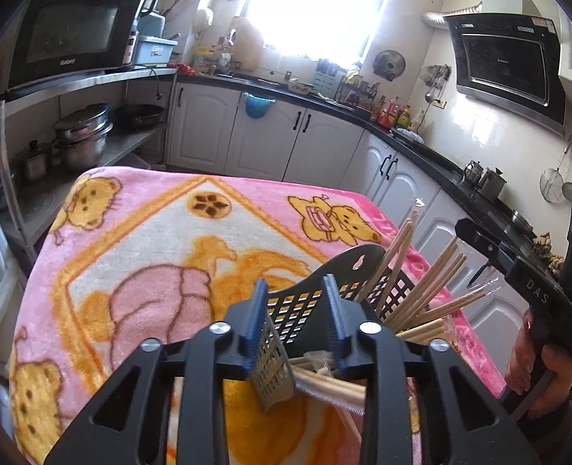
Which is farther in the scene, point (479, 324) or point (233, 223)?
point (479, 324)

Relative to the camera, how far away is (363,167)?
1.342 meters

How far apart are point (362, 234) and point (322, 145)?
1080 mm

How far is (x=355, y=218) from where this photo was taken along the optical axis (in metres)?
0.566

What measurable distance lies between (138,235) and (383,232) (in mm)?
536

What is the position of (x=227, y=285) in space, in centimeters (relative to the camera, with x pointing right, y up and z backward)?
(-8.0, -7.1, -30.4)

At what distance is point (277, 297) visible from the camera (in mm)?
178

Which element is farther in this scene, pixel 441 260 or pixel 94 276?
pixel 94 276

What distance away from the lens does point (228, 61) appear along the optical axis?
1299 millimetres

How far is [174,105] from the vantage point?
45.81 inches

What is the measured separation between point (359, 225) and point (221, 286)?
0.373 meters

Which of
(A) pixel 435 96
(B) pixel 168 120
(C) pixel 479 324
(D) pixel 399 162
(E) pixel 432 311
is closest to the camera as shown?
(E) pixel 432 311

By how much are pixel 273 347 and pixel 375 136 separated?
1.380 metres

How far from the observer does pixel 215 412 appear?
0.146 feet

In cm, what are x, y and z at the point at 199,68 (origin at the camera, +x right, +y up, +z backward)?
(-65.5, 121.5, -132.2)

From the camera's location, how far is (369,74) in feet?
5.079

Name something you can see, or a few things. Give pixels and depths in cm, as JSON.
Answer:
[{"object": "black lattice holder", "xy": [351, 291], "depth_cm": 22.0}, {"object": "pink bear blanket", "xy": [140, 253], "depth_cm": 29.2}]

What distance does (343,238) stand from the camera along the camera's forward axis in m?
0.480
